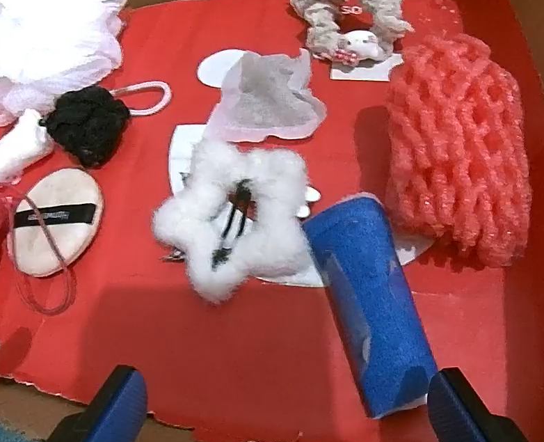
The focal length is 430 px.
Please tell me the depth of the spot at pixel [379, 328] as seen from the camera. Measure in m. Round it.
0.13 m
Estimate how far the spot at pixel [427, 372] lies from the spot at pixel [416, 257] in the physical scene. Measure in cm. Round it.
5 cm
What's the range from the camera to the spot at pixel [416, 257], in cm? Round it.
15 cm
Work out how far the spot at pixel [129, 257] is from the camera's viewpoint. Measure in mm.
175 mm
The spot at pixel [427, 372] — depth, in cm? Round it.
12 cm
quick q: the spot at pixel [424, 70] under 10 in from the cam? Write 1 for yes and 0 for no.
1
